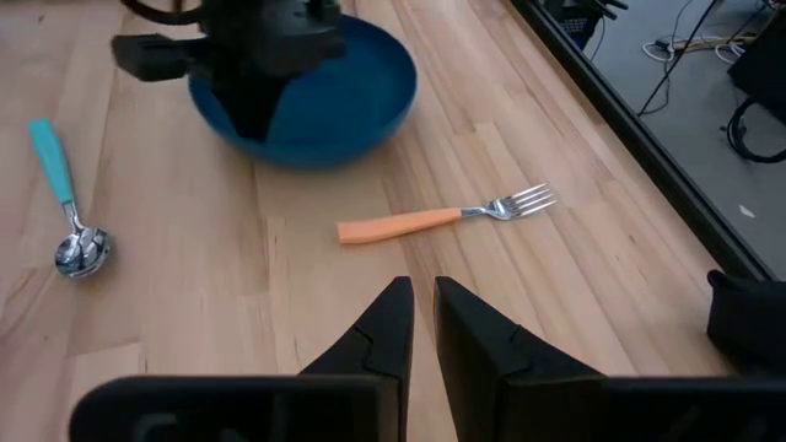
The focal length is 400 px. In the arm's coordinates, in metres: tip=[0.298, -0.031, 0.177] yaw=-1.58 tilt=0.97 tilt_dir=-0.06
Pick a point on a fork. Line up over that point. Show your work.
Fork: at (517, 206)
Where the gripper would land: (387, 416)
Gap right in the picture ≈ 0.121 m
Gap up in the picture ≈ 0.180 m
Picture right, in the arm's axes = (cos(yaw), sin(yaw)) = (cos(-1.58), sin(-1.58)) = (-0.009, -1.000)
Picture up, in the arm's axes = (-sin(yaw), cos(yaw)) = (1.000, -0.009)
Move = gap right × picture right + gap up × picture up = 0.121 × (-0.009, -1.000) + 0.180 × (1.000, -0.009) = (0.179, -0.123) m
Goal = tip + move = (0.298, -0.031) + (0.179, -0.123) = (0.477, -0.154) m
Distance to move = √(0.179² + (-0.123)²) = 0.217 m
Already lined up (within 0.02 m)? 0.217 ≥ 0.02, so no
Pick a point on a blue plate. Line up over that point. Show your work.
Blue plate: at (342, 109)
Where the gripper would land: (387, 416)
Gap right in the picture ≈ -0.051 m
Gap up in the picture ≈ 0.295 m
Picture right, in the arm's axes = (cos(yaw), sin(yaw)) = (cos(-1.58), sin(-1.58)) = (-0.009, -1.000)
Picture up, in the arm's axes = (-sin(yaw), cos(yaw)) = (1.000, -0.009)
Move = gap right × picture right + gap up × picture up = -0.051 × (-0.009, -1.000) + 0.295 × (1.000, -0.009) = (0.295, 0.048) m
Goal = tip + move = (0.298, -0.031) + (0.295, 0.048) = (0.593, 0.017) m
Distance to move = √(0.295² + 0.048²) = 0.299 m
Already lined up (within 0.02 m)? 0.299 ≥ 0.02, so no
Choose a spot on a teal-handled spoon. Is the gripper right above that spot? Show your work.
Teal-handled spoon: at (82, 249)
Where the gripper would land: (387, 416)
Gap right in the picture ≈ -0.235 m
Gap up in the picture ≈ 0.110 m
Picture right, in the arm's axes = (cos(yaw), sin(yaw)) = (cos(-1.58), sin(-1.58)) = (-0.009, -1.000)
Picture up, in the arm's axes = (-sin(yaw), cos(yaw)) = (1.000, -0.009)
Move = gap right × picture right + gap up × picture up = -0.235 × (-0.009, -1.000) + 0.110 × (1.000, -0.009) = (0.112, 0.234) m
Goal = tip + move = (0.298, -0.031) + (0.112, 0.234) = (0.410, 0.203) m
Distance to move = √(0.112² + 0.234²) = 0.259 m
Lined up (within 0.02 m)? 0.259 ≥ 0.02, so no
